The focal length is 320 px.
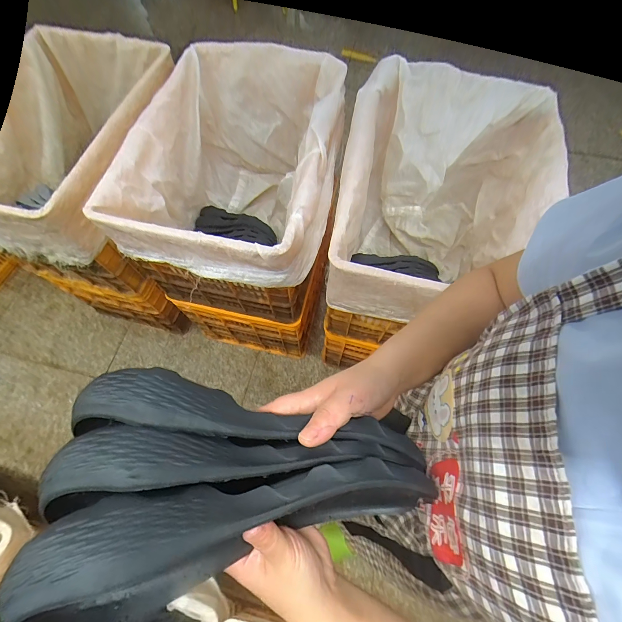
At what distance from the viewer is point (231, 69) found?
98.9 cm

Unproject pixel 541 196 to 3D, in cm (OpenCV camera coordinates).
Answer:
(52.3, -26.0, 71.8)

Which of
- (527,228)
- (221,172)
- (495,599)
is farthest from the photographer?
(221,172)

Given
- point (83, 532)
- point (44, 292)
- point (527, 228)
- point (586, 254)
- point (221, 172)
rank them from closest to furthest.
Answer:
point (83, 532) → point (586, 254) → point (527, 228) → point (221, 172) → point (44, 292)

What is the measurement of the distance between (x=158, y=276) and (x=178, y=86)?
529 mm

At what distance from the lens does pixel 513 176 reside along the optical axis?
0.89m

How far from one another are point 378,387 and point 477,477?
90mm

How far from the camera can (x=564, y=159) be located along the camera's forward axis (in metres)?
0.74

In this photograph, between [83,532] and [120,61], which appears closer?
[83,532]

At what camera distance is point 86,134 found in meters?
1.24

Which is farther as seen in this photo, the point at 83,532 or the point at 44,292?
the point at 44,292

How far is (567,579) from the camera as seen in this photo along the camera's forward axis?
0.489 ft

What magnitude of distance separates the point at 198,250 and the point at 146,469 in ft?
1.88

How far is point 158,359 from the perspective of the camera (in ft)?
4.76

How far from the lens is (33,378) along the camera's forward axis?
1362mm

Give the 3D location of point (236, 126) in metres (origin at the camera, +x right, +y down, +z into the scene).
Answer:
(-0.243, -0.604, 1.034)

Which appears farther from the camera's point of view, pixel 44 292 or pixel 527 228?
pixel 44 292

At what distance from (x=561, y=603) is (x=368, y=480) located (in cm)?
11.0

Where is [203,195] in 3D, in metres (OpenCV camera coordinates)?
(-0.385, -0.415, 1.134)

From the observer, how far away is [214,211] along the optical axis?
107.0 centimetres

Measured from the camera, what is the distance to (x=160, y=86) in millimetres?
892

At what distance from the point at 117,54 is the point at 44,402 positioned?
133.9 centimetres

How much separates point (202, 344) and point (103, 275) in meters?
0.58
